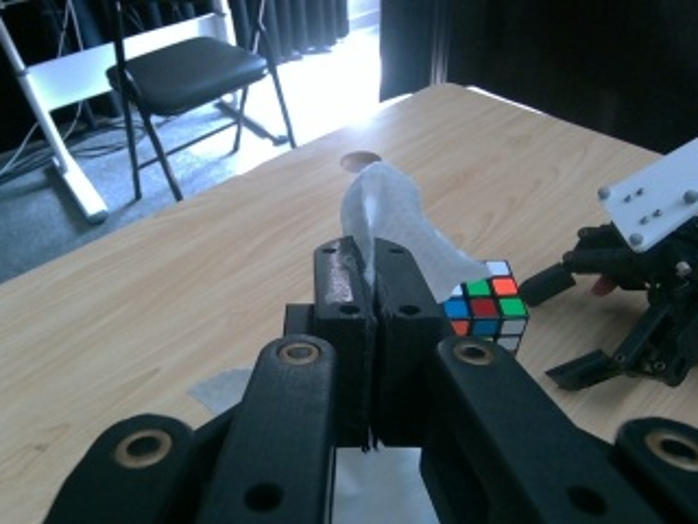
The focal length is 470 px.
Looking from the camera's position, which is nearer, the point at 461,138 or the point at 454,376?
the point at 454,376

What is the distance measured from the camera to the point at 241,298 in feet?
1.35

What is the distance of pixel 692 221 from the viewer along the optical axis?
0.29 metres

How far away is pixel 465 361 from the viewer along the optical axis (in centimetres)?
7.1

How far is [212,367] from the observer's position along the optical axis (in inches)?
14.09

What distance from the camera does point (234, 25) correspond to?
176.8cm

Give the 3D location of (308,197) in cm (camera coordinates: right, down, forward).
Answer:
(-4.5, -7.1, 51.9)

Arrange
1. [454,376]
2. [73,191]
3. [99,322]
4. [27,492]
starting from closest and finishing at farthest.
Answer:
[454,376], [27,492], [99,322], [73,191]

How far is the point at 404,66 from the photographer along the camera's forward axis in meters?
1.62

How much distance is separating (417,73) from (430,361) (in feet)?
5.51

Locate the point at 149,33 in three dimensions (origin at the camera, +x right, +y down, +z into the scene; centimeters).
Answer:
(-67.6, -77.2, 154.0)

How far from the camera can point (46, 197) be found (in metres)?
1.60

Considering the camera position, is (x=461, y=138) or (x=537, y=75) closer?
(x=461, y=138)

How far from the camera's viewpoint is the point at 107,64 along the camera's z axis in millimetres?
1584

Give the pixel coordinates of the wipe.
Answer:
[387,215]

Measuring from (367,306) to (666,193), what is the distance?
267 mm

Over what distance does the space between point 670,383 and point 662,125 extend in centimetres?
121.8

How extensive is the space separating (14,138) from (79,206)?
23.39 inches
